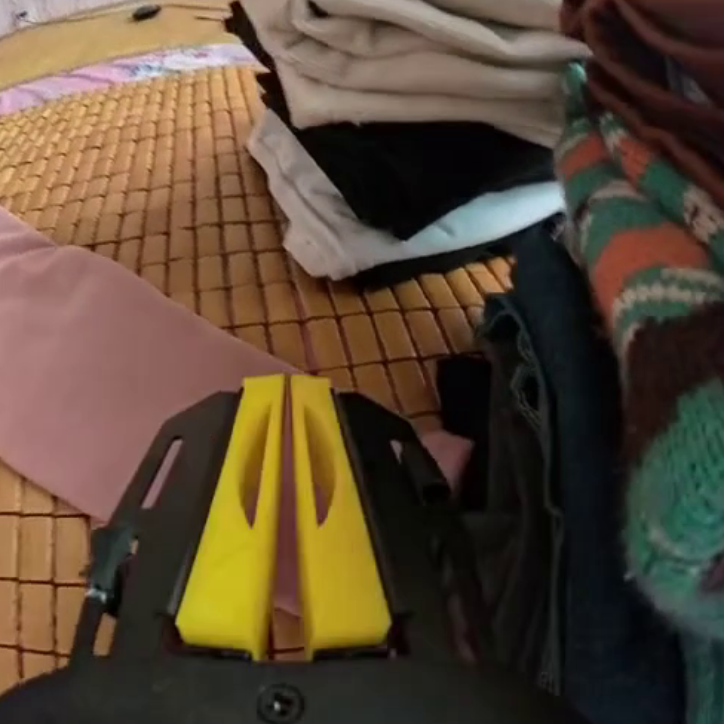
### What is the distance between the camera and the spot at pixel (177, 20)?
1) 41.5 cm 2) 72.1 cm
2

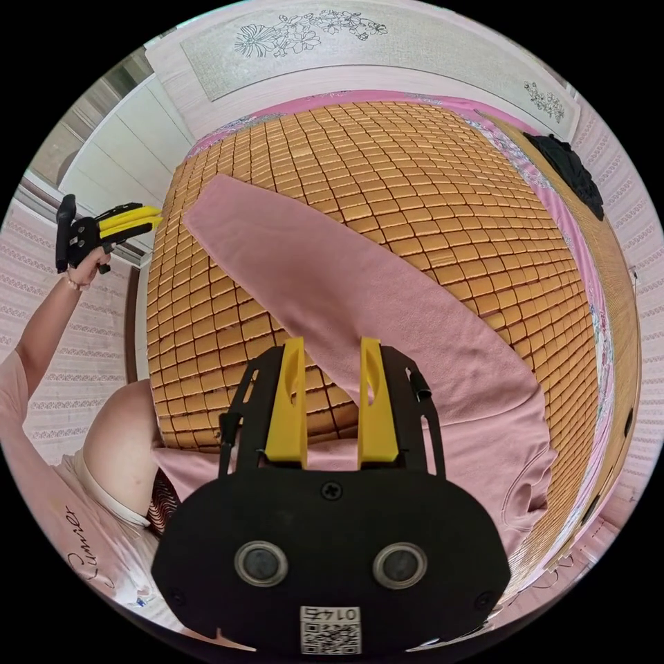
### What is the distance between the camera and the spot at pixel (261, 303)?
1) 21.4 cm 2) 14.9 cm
1

